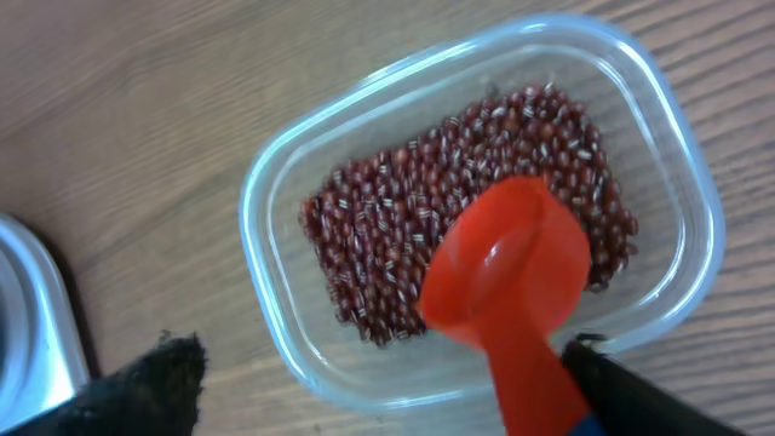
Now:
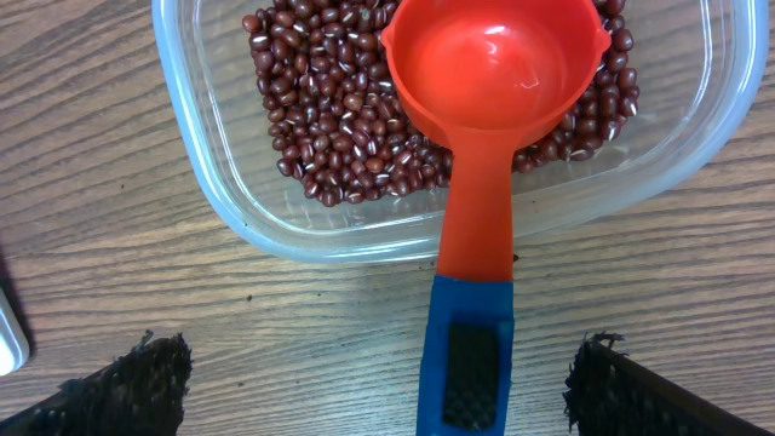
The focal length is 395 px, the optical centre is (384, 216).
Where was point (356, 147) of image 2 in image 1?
[400, 292]
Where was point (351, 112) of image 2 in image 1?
[392, 262]
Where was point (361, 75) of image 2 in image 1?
[397, 231]
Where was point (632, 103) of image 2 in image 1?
[630, 238]
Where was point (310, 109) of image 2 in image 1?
[358, 264]
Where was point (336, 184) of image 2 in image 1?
[385, 327]
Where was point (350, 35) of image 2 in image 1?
[385, 200]
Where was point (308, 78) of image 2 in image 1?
[353, 239]
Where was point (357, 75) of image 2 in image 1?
[394, 231]
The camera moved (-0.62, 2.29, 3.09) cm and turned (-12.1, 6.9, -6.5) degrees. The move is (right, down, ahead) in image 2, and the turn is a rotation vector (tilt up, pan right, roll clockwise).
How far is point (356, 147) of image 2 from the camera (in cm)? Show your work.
Same point in image 1: (400, 292)
Lens distortion: small
Corrected for the turn = (400, 292) rotated by (12.1, -6.9, 6.5) degrees = (349, 206)
Parallax in y = 206 - 147 = 59 px
Pixels from centre = 206 - 216 = -10 px
Depth = (focal length × move down - pixels from centre × move ahead) / parallax = (395 × 2.29 - (-10) × 3.09) / 59 = (904.55 - (-30.9)) / 59 = 935.45 / 59 = 15.9 cm
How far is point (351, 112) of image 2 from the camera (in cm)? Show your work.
Same point in image 1: (392, 262)
Lens distortion: small
Corrected for the turn = (392, 262) rotated by (12.1, -6.9, 6.5) degrees = (344, 176)
Parallax in y = 176 - 112 = 64 px
Pixels from centre = 176 - 216 = -40 px
Depth = (focal length × move down - pixels from centre × move ahead) / parallax = (395 × 2.29 - (-40) × 3.09) / 64 = (904.55 - (-123.6)) / 64 = 1028.15 / 64 = 16.1 cm
